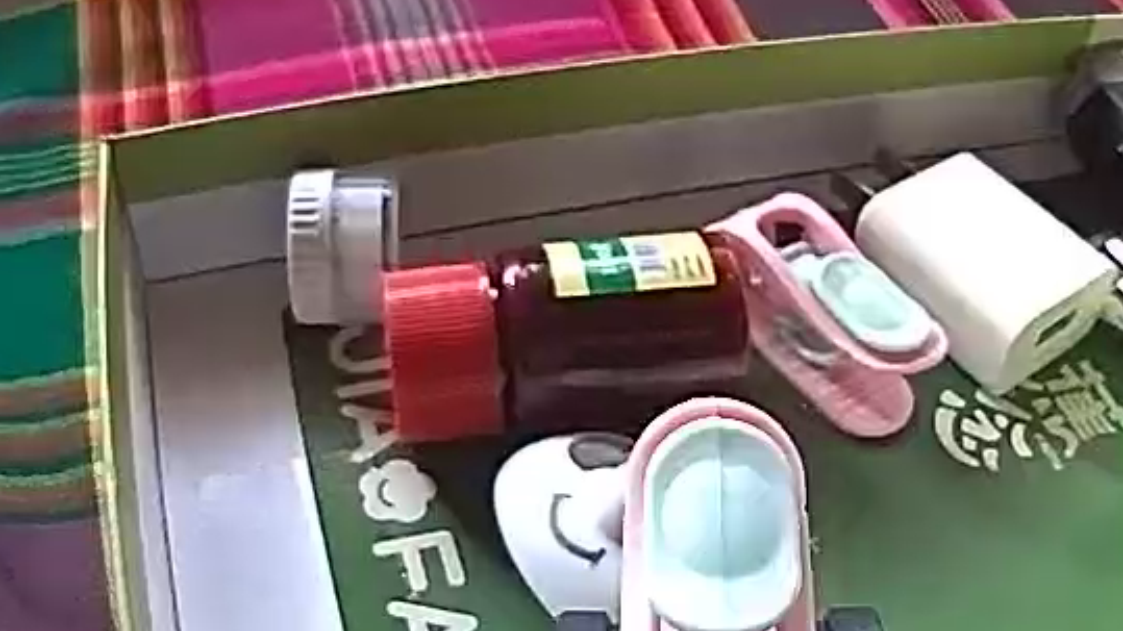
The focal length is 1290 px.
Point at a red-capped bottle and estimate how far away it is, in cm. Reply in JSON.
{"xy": [551, 338], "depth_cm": 19.2}
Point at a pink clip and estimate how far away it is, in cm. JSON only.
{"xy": [711, 619], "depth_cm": 11.0}
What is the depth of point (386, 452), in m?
0.21
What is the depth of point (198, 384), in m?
0.21
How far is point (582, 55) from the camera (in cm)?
29.3
